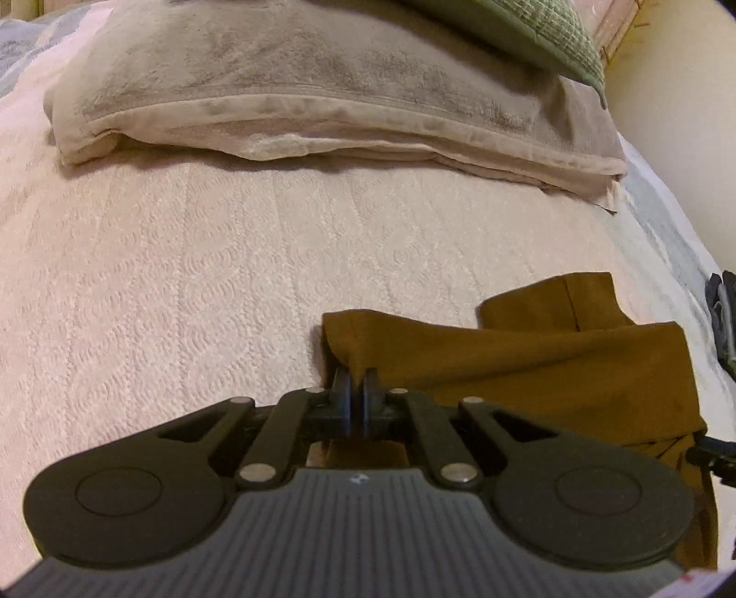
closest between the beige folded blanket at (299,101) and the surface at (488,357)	the surface at (488,357)
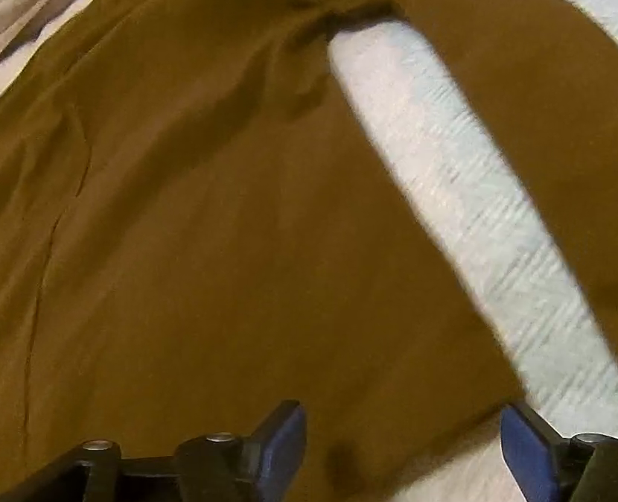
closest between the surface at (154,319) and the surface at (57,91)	the surface at (154,319)
